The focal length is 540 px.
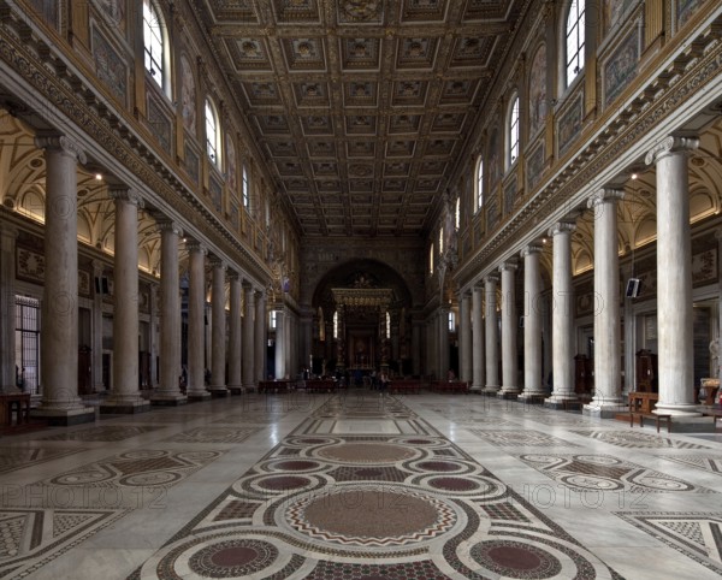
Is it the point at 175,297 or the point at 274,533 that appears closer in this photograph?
the point at 274,533

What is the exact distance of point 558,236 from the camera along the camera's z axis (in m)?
14.6

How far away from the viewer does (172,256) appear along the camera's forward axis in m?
15.6

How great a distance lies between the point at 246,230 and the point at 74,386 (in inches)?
583

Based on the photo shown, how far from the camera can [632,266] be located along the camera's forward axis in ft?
66.6

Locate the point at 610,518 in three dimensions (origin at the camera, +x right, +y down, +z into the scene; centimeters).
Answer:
(193, 176, 418)

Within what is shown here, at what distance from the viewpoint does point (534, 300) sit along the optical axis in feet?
53.8

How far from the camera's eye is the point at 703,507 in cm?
453

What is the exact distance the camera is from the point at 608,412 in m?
11.7

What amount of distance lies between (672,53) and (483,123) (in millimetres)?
14411

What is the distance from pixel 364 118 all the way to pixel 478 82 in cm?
540

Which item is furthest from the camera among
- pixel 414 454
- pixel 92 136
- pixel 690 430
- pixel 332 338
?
pixel 332 338

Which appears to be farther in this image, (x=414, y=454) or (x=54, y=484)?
(x=414, y=454)

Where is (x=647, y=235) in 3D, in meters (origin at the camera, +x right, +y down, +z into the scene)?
(10.37, -1.98, 19.58)

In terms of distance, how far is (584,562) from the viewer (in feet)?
10.8

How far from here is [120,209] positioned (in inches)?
503

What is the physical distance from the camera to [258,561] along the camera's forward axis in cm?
331

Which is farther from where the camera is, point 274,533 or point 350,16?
point 350,16

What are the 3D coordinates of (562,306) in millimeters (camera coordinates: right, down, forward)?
(5310, 428, 14281)

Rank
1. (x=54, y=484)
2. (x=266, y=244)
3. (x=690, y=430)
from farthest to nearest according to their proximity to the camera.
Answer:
(x=266, y=244), (x=690, y=430), (x=54, y=484)

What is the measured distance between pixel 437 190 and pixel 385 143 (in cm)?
743

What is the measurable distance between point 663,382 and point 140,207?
484 inches

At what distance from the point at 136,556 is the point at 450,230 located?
27760 mm
